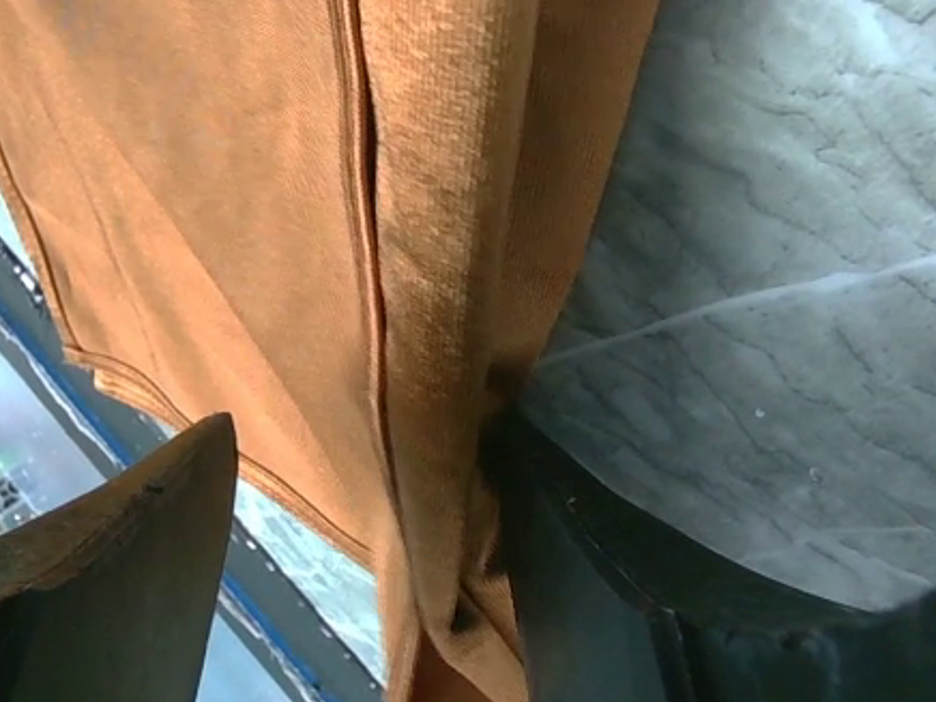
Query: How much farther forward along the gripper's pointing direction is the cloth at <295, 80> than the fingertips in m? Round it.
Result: 0.03 metres
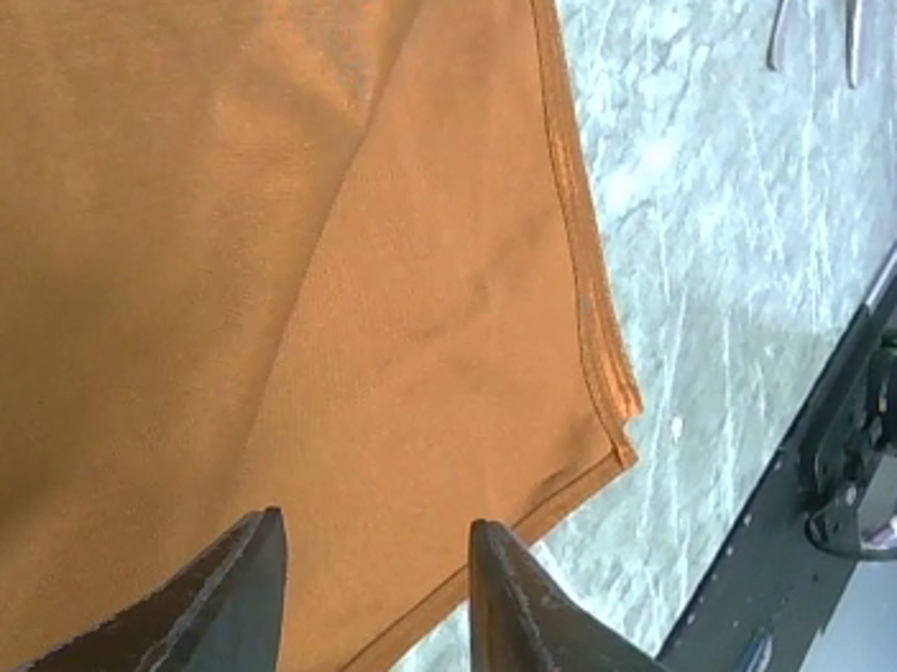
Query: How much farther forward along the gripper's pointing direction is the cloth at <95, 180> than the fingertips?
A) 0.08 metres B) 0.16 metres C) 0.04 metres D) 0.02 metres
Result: A)
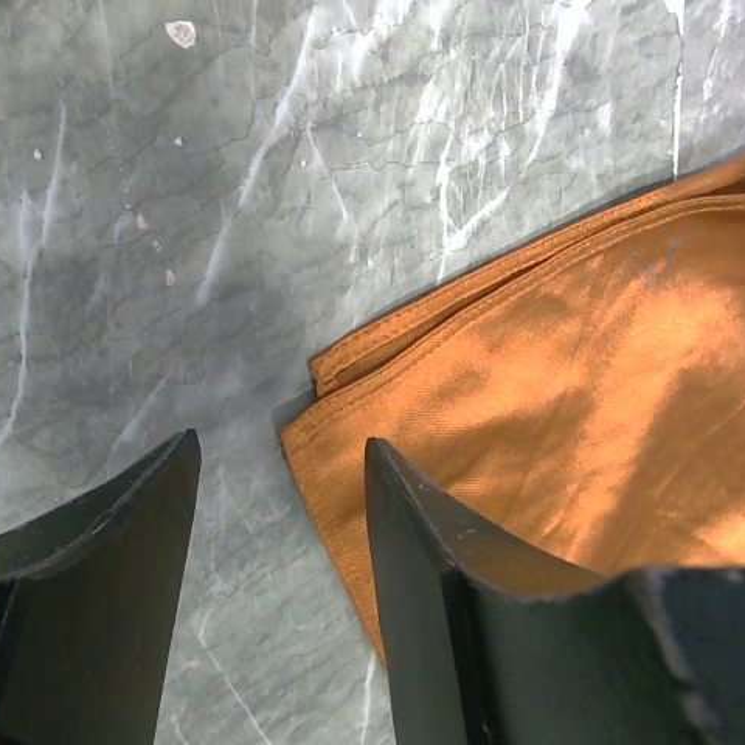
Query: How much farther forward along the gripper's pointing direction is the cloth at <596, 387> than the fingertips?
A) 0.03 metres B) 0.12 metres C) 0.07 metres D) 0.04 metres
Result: C)
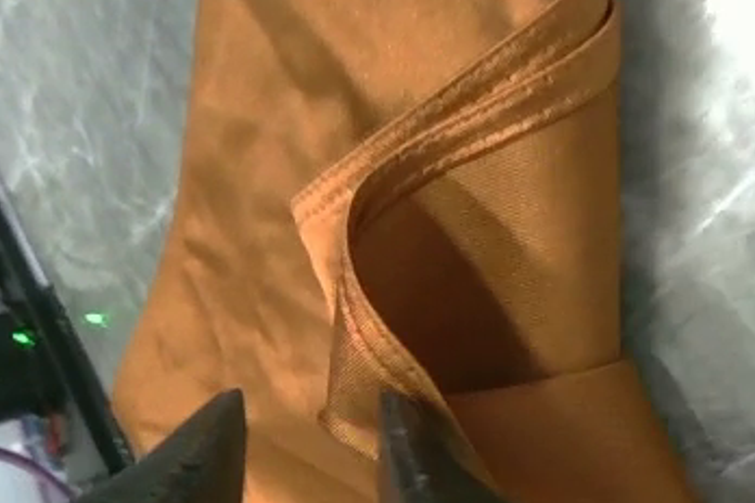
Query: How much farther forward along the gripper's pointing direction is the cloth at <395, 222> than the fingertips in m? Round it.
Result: 0.03 metres
